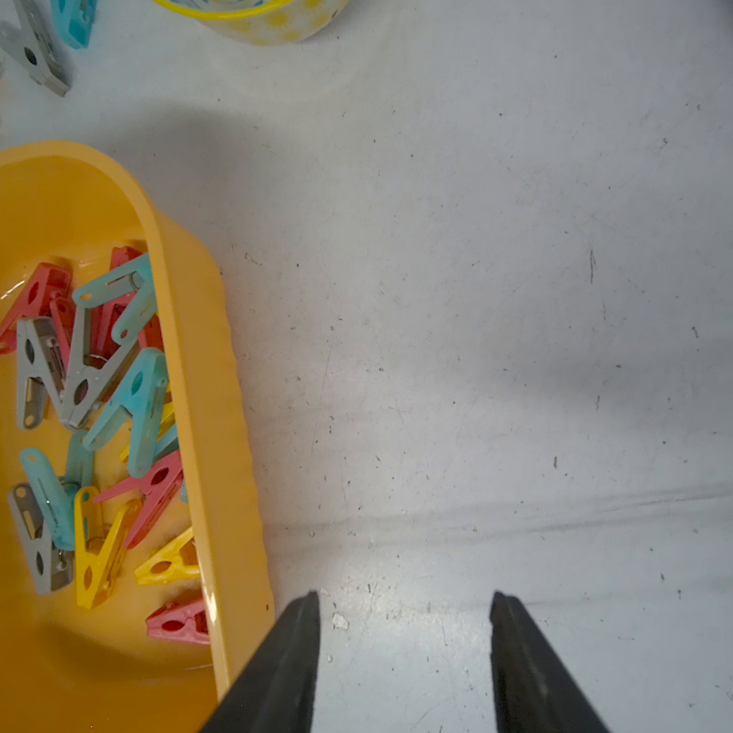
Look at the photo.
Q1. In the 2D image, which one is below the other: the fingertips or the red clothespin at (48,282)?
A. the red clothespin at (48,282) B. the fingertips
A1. B

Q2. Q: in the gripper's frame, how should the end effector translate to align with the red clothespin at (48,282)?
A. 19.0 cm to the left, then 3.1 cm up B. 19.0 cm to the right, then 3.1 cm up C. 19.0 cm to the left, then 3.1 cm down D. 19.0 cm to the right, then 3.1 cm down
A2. A

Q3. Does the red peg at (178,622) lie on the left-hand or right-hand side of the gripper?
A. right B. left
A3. B

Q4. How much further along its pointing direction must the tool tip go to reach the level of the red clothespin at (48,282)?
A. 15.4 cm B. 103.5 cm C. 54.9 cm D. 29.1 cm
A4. A

